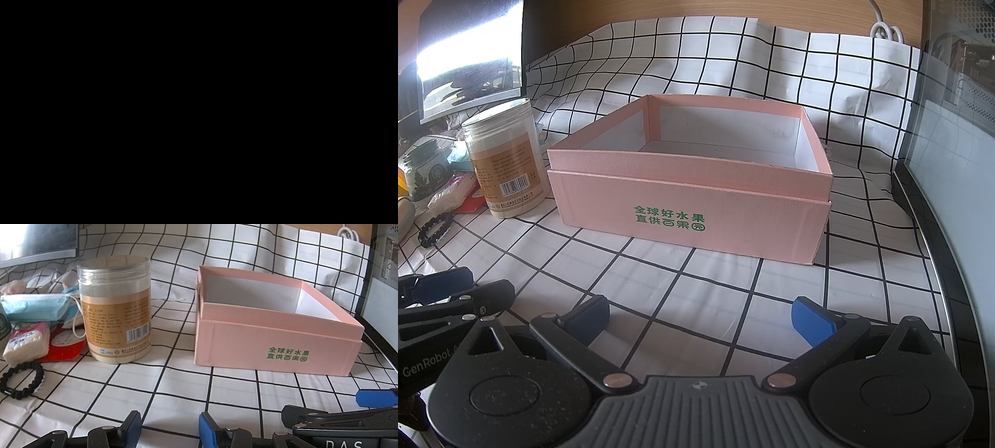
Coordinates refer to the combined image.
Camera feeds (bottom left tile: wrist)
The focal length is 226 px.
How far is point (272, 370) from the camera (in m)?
0.21
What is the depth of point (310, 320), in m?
0.17
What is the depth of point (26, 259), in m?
0.34
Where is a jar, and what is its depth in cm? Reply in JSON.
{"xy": [116, 310], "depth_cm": 18.2}
